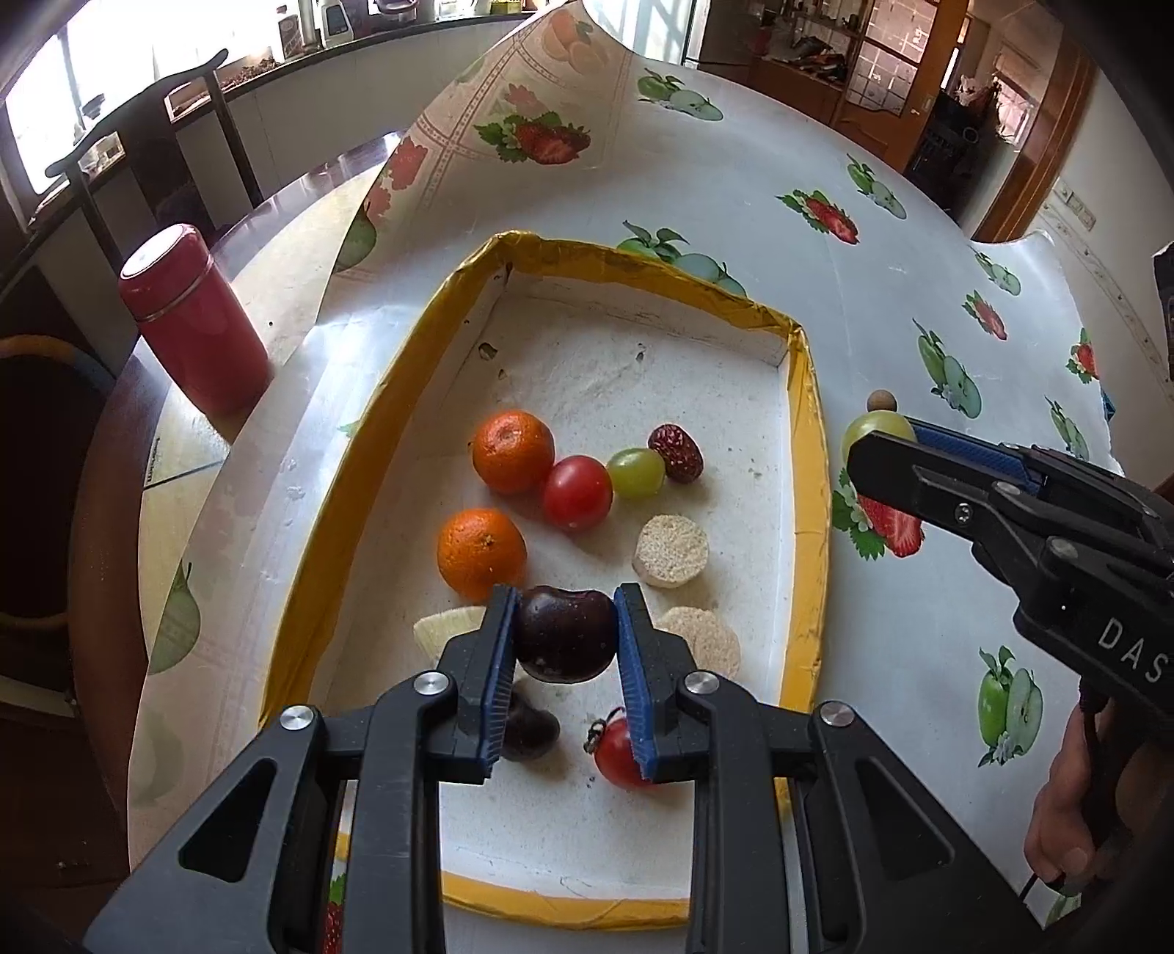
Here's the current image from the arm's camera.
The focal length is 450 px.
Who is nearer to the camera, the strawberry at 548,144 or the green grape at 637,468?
the green grape
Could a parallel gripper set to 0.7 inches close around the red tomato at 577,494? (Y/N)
N
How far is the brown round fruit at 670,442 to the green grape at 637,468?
0.9 inches
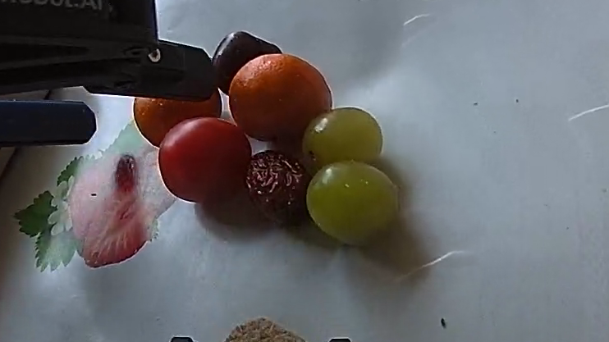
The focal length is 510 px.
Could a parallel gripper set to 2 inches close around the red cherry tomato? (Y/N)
Y
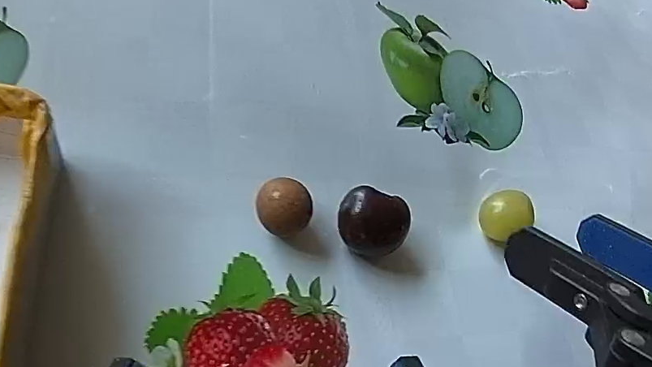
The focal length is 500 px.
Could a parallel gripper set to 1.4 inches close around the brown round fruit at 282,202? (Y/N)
Y
